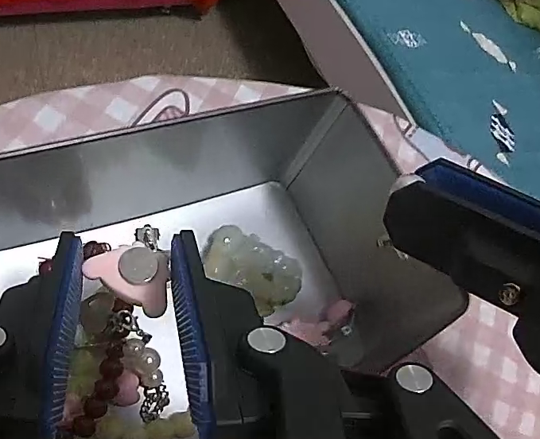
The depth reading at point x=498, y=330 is 9.8 in.
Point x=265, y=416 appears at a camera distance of 3.0 in.
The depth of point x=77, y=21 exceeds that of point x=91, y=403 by 40.1 in.
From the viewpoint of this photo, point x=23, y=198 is 5.6 in away.
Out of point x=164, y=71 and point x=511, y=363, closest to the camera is point x=511, y=363.
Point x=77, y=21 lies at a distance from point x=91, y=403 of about 49.6 in.
